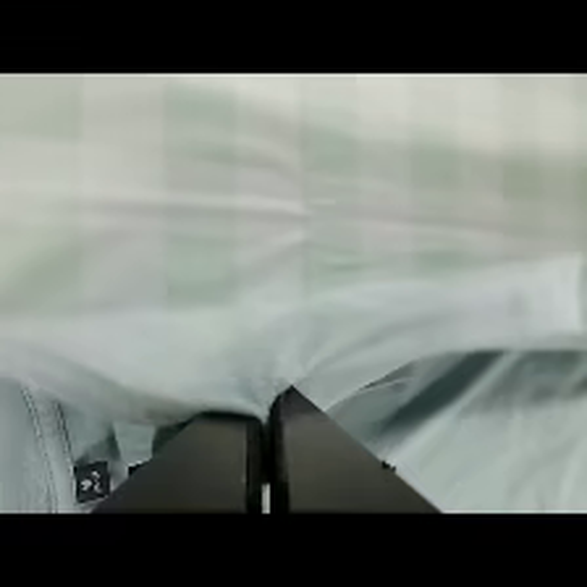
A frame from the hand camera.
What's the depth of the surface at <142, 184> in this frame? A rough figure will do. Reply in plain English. I'd say 0.30 m.
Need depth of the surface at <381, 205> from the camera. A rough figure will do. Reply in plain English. Estimated at 0.37 m.
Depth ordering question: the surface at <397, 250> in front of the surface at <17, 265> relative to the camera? No
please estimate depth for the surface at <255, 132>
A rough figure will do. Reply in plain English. That's 0.34 m.
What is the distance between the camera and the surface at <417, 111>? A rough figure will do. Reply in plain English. About 0.39 m.
